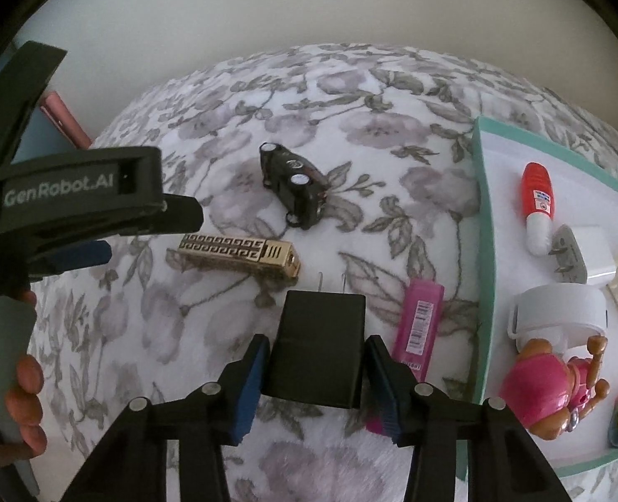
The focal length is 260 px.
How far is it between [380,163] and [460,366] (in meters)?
0.145

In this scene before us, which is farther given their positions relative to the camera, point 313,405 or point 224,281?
point 224,281

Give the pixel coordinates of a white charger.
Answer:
[579,255]

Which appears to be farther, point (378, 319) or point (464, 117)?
point (464, 117)

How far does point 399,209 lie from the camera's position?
15.6cm

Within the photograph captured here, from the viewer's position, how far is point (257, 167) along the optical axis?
20.4 centimetres

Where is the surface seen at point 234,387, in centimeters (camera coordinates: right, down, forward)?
(-2.4, 4.2, 7.0)

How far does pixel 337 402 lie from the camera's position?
0.269 feet

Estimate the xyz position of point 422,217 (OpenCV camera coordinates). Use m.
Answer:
(0.071, -0.022, 0.149)

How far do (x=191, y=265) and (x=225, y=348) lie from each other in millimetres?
68

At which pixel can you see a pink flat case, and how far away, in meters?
[420,325], 0.110 meters

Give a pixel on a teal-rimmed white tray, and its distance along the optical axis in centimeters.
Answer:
(482, 238), 12.5 centimeters

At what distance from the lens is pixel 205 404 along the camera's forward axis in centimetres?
5.9

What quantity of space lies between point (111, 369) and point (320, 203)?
0.206 metres

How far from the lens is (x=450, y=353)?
108 mm

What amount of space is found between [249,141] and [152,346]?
0.644 feet

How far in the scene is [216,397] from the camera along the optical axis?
6.3 cm

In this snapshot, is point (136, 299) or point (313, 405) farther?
point (136, 299)

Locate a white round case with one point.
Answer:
(559, 313)

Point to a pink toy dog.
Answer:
(546, 390)

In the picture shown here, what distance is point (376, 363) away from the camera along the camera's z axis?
0.279 feet

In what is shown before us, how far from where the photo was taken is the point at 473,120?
18.4 centimetres

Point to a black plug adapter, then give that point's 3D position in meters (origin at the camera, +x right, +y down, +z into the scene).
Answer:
(316, 350), at (0.003, 0.039, 0.095)
